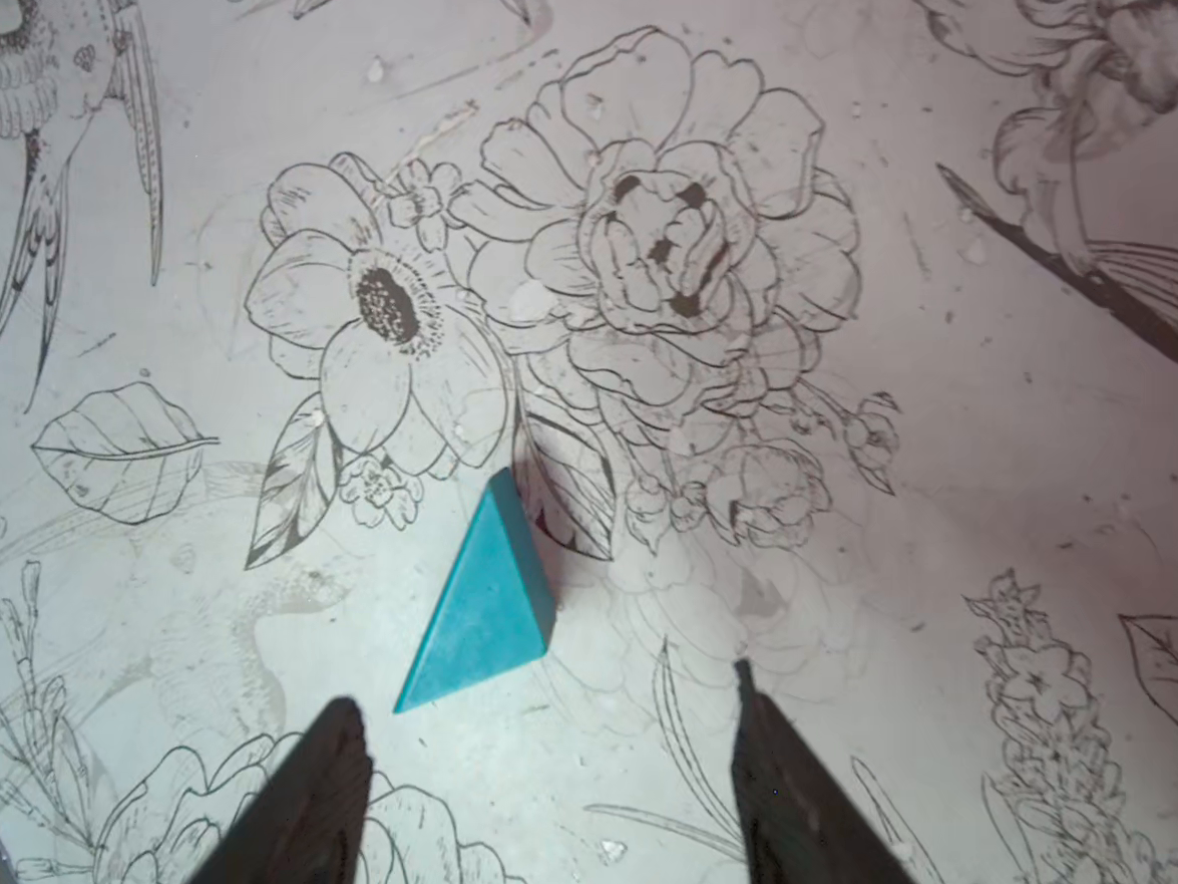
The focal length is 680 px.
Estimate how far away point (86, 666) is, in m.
0.203
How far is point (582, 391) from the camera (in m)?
0.191
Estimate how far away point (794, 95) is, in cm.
18.9
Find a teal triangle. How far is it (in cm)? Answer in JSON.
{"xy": [493, 617], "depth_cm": 16.1}
